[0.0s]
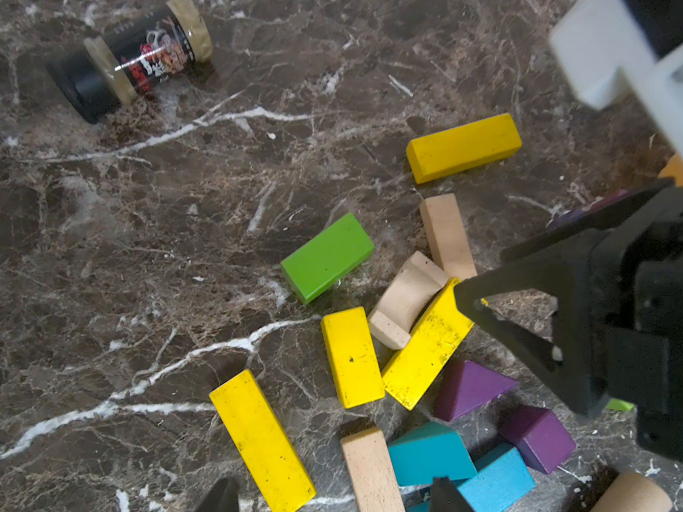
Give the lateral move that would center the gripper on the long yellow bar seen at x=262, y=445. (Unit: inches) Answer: left: 1.8 inches
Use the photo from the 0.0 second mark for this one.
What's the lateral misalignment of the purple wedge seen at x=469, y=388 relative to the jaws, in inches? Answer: right: 3.6 inches
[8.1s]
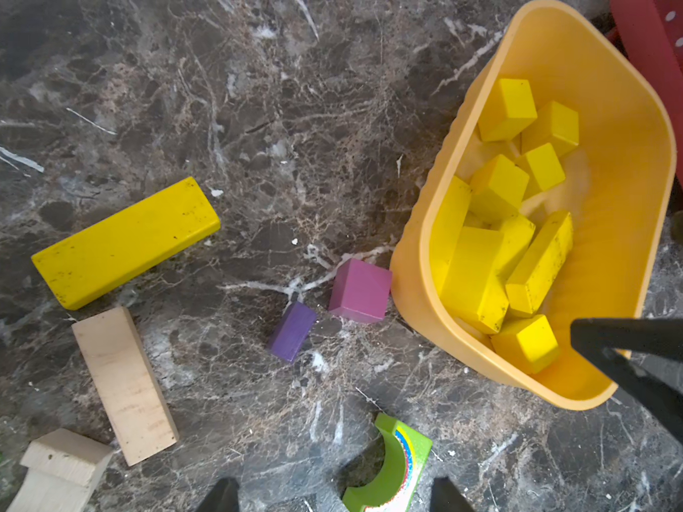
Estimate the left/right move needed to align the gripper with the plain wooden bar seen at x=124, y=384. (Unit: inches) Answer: left: 4.3 inches
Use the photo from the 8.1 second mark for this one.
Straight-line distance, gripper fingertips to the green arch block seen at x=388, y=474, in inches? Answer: approx. 5.4 inches
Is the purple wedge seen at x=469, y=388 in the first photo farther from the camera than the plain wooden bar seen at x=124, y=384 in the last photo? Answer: yep
